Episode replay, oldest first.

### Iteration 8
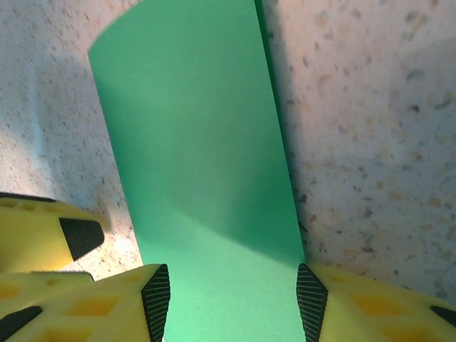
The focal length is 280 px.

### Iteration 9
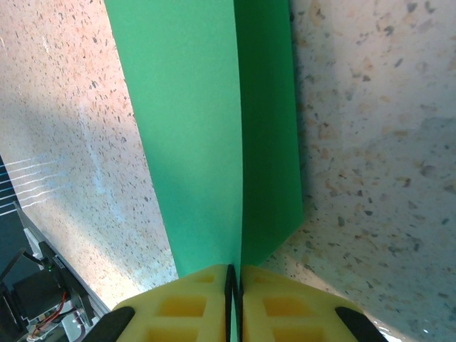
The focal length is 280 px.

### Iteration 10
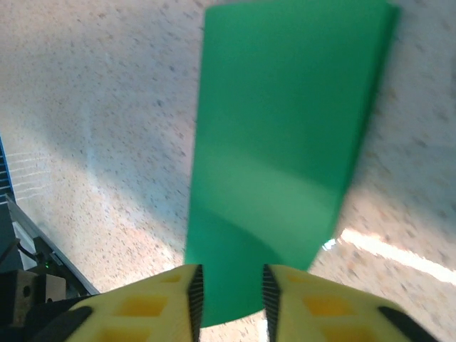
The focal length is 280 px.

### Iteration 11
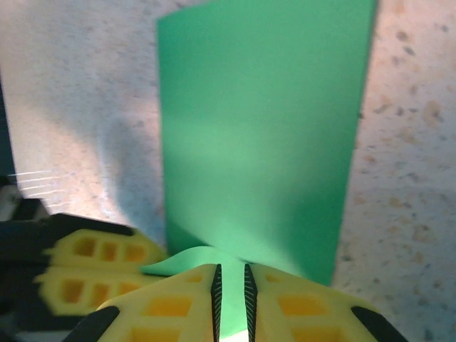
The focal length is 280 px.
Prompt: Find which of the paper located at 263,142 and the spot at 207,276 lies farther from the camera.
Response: The paper located at 263,142.

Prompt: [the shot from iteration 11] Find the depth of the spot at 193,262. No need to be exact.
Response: 5 inches.

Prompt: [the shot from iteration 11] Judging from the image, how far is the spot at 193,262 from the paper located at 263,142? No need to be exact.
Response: 3 inches.

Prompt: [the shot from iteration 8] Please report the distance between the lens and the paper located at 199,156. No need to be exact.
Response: 5 inches.

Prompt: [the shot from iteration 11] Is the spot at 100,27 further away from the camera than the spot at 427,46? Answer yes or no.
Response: Yes.

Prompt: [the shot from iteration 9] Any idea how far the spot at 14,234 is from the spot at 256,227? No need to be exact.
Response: 31 inches.

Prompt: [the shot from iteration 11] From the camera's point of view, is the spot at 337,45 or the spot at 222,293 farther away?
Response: The spot at 222,293.

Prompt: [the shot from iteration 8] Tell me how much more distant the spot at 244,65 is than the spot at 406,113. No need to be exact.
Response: 1 inch.

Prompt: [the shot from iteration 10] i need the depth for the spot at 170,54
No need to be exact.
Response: 7 inches.

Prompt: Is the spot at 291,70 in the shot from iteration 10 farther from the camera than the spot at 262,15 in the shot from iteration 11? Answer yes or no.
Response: Yes.

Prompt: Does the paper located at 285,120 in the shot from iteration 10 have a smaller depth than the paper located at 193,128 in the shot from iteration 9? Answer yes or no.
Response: No.

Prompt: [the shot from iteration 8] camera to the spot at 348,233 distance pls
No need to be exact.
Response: 3 inches.

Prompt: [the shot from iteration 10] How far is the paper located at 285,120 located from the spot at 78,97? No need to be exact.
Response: 9 inches.

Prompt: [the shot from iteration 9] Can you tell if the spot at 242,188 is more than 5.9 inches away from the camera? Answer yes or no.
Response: No.

